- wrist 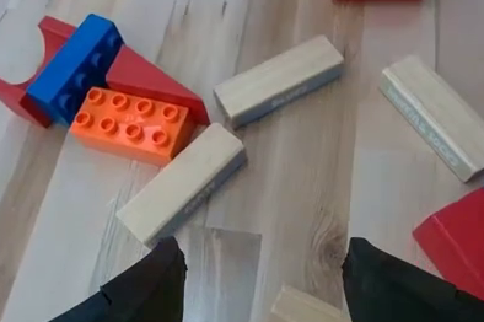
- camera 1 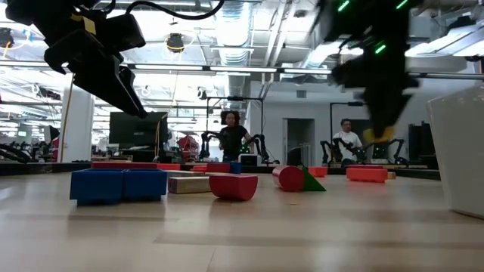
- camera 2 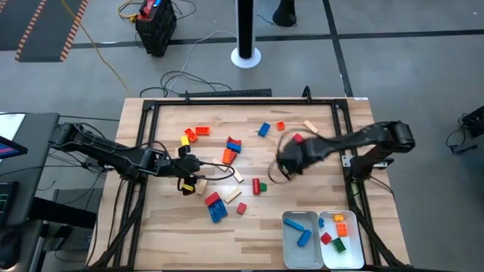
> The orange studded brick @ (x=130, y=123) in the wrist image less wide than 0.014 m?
No.
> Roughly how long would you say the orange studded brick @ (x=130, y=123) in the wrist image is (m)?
0.068 m.
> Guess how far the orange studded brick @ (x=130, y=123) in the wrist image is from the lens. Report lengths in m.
0.223 m.
